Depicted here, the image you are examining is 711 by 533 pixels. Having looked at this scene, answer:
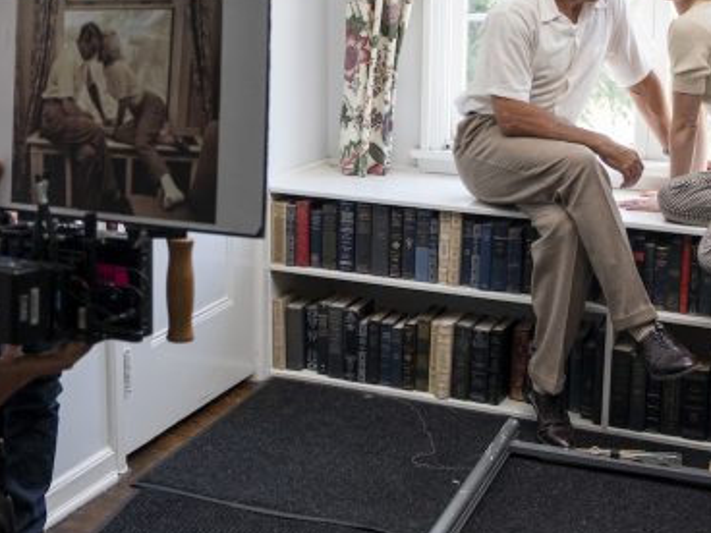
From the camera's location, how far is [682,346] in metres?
3.34

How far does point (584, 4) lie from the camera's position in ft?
10.8

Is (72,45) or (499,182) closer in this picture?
(72,45)

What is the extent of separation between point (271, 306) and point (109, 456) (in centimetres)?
92

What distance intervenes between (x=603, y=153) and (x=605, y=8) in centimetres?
43

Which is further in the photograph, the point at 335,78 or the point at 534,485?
the point at 335,78

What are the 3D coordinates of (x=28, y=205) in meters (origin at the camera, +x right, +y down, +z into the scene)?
(-0.40, -0.07, 1.41)

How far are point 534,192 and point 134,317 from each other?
6.89ft

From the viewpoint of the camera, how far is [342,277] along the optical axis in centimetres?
361

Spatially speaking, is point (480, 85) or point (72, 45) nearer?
point (72, 45)

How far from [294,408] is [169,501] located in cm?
72

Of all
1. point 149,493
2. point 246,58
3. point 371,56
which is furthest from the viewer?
point 371,56

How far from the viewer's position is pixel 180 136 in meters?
1.29

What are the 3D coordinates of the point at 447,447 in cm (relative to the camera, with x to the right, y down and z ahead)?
(24, 48, 323)

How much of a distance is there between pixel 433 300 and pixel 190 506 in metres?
1.34

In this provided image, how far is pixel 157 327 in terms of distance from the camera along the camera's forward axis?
10.2 ft

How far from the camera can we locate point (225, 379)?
3542mm

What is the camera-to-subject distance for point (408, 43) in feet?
12.9

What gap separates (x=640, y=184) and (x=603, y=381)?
0.69 meters

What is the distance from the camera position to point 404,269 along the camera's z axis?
354 cm

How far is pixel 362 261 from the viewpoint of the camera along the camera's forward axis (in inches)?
141

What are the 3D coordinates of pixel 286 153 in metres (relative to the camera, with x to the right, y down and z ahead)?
(-0.22, -0.37, 3.77)

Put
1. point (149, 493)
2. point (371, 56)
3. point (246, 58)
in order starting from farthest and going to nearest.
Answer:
point (371, 56), point (149, 493), point (246, 58)
